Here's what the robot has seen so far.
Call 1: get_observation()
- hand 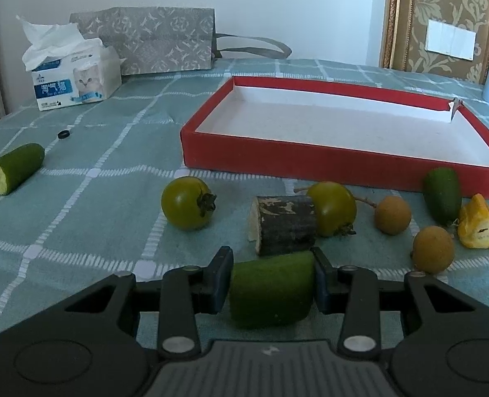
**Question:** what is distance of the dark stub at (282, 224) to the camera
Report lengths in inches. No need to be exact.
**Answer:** 7

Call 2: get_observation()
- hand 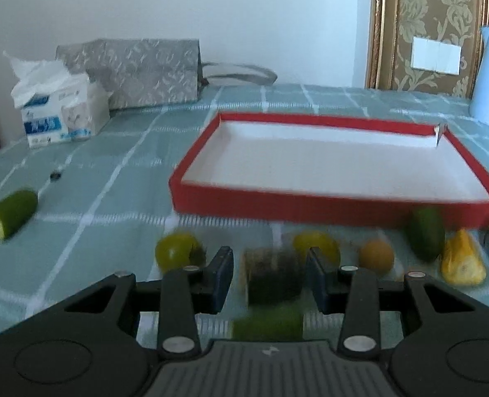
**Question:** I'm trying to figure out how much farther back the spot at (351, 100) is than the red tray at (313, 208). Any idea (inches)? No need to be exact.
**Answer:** 13

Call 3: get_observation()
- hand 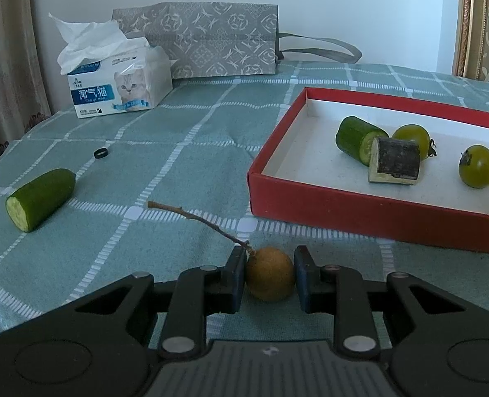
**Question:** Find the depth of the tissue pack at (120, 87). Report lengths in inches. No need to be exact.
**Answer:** 14

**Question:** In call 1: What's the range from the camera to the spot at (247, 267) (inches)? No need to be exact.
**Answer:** 5

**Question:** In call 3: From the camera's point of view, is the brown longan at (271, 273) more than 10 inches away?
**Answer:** No.

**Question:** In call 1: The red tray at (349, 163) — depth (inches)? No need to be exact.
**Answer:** 9

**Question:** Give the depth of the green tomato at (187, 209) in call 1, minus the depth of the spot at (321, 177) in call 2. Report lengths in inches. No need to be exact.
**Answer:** -5

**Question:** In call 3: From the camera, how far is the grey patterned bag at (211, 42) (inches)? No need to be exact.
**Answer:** 18

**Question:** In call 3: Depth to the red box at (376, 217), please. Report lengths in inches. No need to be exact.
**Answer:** 7

